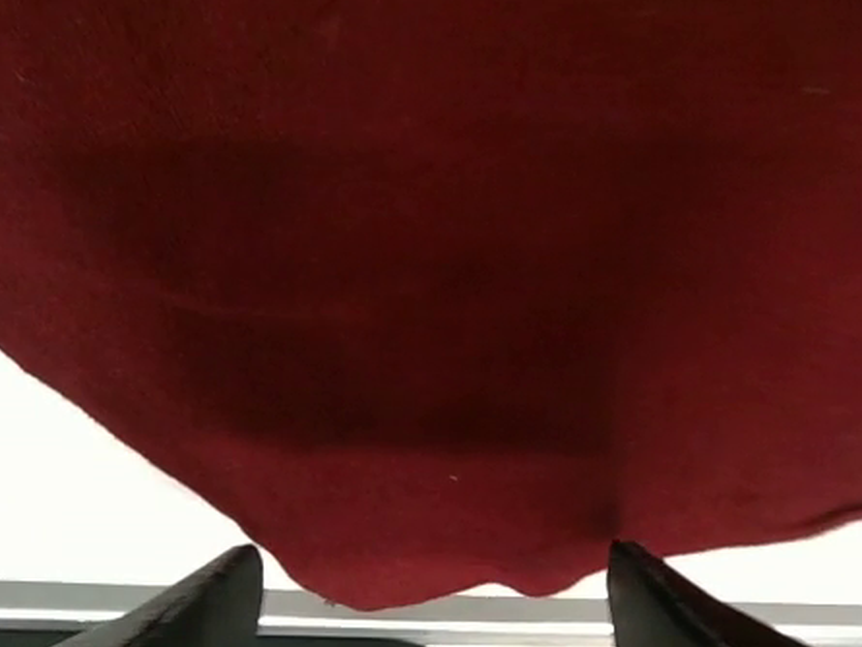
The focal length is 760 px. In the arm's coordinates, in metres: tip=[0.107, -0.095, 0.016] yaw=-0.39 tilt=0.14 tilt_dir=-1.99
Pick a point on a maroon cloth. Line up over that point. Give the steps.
Maroon cloth: pixel (479, 268)
Going straight down, the gripper lands at: (436, 526)
Offset right in the picture ≈ 0.007 m
Offset up in the picture ≈ 0.069 m
Picture right, in the arm's axes = (cos(yaw), sin(yaw)) = (cos(-0.39), sin(-0.39)) = (0.925, -0.380)
Picture up, in the arm's axes = (-sin(yaw), cos(yaw)) = (0.380, 0.925)
Move = offset right * picture right + offset up * picture up = 0.007 * (0.925, -0.380) + 0.069 * (0.380, 0.925) = (0.033, 0.061) m
Goal = tip + move = (0.107, -0.095) + (0.033, 0.061) = (0.140, -0.034) m
Length of the move = sqrt(0.033^2 + 0.061^2) = 0.069 m
Already lined up (within 0.02 m)? 0.069 >= 0.02, so no
